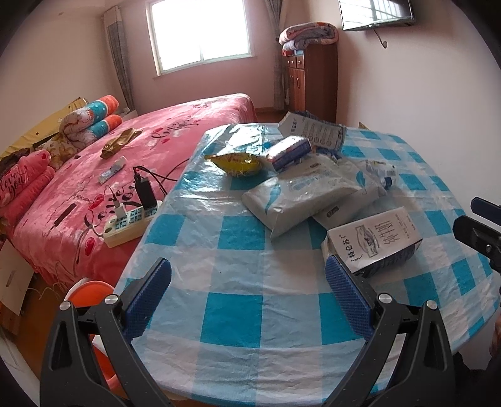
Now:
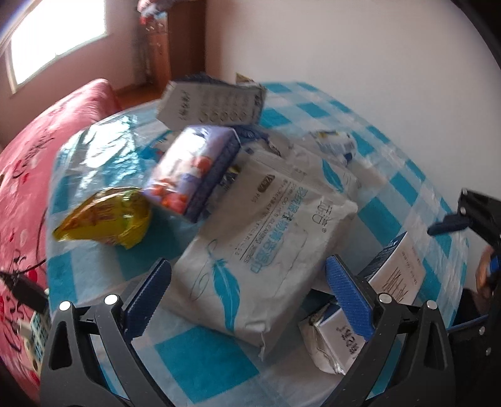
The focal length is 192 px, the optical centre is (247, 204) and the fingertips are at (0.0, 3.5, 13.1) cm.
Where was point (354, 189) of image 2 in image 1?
[373, 190]
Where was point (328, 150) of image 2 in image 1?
[374, 172]
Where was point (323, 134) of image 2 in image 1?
[375, 162]
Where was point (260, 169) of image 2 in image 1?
[316, 160]
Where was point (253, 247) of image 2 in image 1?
[295, 183]
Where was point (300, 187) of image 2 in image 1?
[330, 170]
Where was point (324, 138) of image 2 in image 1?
[375, 165]
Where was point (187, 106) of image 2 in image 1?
[294, 127]
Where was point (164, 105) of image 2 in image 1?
[282, 123]
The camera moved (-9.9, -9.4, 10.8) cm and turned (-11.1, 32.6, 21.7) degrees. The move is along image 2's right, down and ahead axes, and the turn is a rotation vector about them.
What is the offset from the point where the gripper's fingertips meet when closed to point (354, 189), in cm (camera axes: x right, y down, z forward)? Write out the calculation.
Match in image 1: (373, 190)
Lens distortion: too large to triangulate
Depth ~ 16.6 cm
Right of the camera ~ 10.5 cm
Down from the camera ~ -1.4 cm
From the fingertips = (right, down, depth) - fingertips = (10.5, -1.4, 16.6) - (0.0, 3.5, 13.1) = (10.5, -4.9, 3.5) cm
Between the fingers? no
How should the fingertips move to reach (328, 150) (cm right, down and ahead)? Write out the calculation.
Match in image 1: (374, 172)
Lens distortion: too large to triangulate
Depth ~ 20.7 cm
Right of the camera ~ 9.7 cm
Down from the camera ~ -6.4 cm
From the fingertips = (right, down, depth) - fingertips = (9.7, -6.4, 20.7) - (0.0, 3.5, 13.1) = (9.7, -9.9, 7.6) cm
Between the fingers? no
